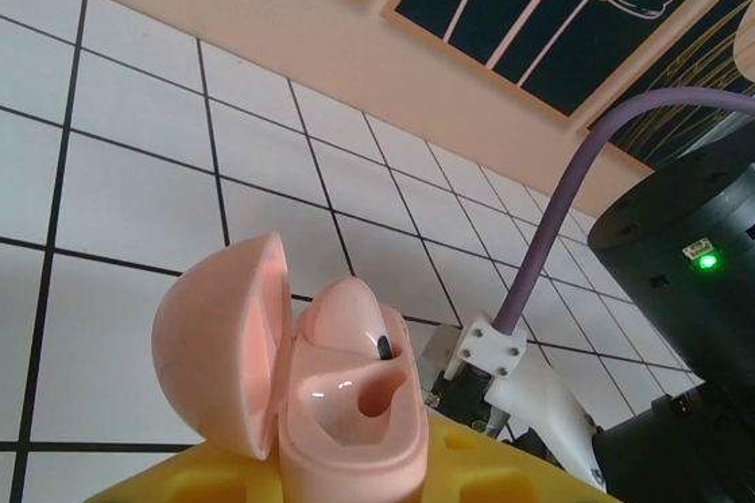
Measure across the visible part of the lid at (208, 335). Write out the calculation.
True span ~ 2.1 cm
Edge pixels: (154, 326), (287, 350)
Apparent span = sqrt((287 - 154)**2 + (350 - 326)**2) = 135 px
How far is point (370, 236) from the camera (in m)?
0.438
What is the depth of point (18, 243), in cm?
25.3
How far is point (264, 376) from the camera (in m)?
0.073
